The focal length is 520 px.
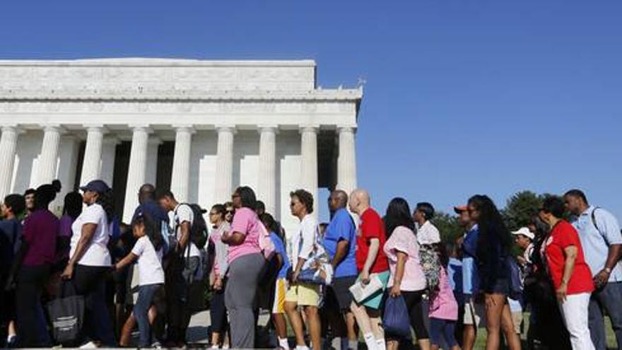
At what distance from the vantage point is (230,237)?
7.05 meters

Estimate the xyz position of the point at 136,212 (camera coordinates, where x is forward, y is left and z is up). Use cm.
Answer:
(816, 274, -59)

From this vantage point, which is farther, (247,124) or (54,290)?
(247,124)

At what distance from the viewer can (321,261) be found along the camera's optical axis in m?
7.68

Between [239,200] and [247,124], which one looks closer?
[239,200]

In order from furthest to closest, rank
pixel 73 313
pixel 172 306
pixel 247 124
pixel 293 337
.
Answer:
pixel 247 124 → pixel 293 337 → pixel 172 306 → pixel 73 313

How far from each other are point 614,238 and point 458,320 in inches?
113

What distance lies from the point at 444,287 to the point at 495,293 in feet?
4.58

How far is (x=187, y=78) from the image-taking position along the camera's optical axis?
3734 centimetres

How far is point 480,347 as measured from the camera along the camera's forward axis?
10008 millimetres

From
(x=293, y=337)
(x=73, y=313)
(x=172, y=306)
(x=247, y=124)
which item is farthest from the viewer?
(x=247, y=124)

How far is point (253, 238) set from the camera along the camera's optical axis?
725cm

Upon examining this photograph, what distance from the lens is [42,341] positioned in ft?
24.3

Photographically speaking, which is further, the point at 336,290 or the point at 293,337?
the point at 293,337

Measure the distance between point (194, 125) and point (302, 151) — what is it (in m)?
7.52

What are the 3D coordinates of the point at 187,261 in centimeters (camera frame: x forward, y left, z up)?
(866, 206, -144)

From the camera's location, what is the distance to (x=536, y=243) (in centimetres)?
866

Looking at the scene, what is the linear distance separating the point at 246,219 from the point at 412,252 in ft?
7.68

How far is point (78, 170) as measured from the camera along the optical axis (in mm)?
40062

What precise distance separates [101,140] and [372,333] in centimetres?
3250

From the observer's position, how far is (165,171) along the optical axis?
1702 inches

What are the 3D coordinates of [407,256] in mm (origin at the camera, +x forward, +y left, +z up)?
(6941, -1291, -1087)

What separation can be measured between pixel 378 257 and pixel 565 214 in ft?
10.9
